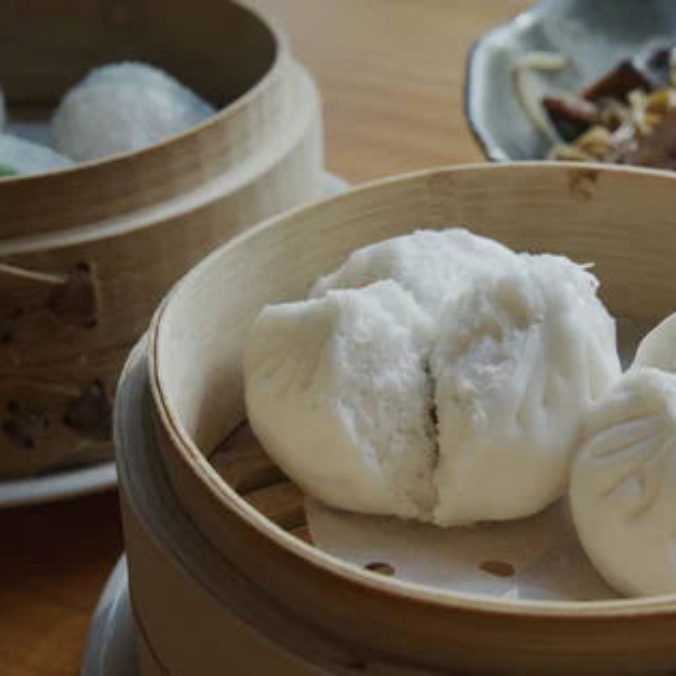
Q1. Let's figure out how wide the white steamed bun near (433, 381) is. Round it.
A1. Looks like 8 cm.

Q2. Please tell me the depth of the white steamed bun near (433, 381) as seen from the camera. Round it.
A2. That's 43 cm.

